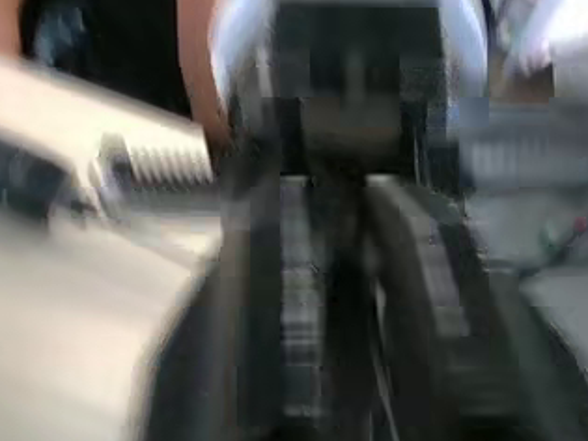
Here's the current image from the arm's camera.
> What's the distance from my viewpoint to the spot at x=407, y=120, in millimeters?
133 mm
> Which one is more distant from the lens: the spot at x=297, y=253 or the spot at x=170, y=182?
The spot at x=170, y=182
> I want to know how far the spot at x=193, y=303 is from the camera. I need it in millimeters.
71 mm
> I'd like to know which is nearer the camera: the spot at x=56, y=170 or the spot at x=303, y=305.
The spot at x=303, y=305
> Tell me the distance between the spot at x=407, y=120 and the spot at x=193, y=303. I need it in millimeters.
73 mm
